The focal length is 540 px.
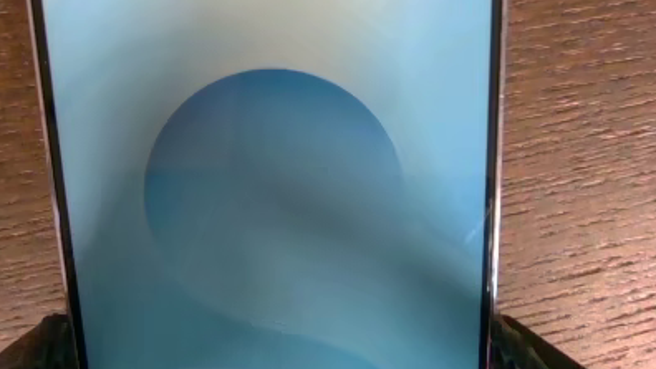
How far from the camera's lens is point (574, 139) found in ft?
0.314

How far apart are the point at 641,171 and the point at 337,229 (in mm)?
57

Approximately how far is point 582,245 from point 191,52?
0.076 metres

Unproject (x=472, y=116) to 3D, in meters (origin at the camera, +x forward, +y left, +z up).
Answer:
(0.080, -0.021, 0.010)

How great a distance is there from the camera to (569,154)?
0.316 feet

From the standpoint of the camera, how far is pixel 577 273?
102 mm

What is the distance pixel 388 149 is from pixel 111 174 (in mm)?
40

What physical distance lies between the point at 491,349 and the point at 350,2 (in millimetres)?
61

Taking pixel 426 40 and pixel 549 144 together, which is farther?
pixel 549 144

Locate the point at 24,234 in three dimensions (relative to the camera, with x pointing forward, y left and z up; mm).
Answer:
(93, 55, -9)

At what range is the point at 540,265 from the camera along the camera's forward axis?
3.99 inches

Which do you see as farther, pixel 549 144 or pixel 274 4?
pixel 549 144

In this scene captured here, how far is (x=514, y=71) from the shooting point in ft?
0.302

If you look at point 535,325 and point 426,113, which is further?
point 535,325

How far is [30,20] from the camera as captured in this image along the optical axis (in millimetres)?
72

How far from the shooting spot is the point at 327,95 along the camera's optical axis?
76mm

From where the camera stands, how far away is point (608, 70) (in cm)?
9.3

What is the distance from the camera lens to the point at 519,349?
0.274 ft

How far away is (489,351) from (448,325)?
0.035 feet

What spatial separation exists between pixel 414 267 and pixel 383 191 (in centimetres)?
1.3

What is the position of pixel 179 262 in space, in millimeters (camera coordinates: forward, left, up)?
(81, 23, -12)
